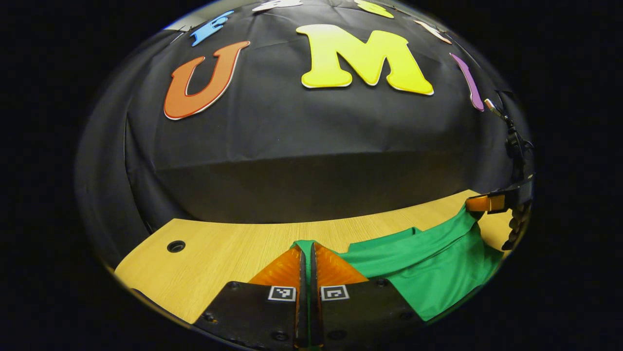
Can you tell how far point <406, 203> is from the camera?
35.8 cm
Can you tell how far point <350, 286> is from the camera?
6.2 cm
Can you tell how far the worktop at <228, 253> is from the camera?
23.8 cm
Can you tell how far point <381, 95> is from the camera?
25.3 cm
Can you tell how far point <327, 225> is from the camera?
34.1 cm
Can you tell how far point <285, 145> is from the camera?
28.6 cm
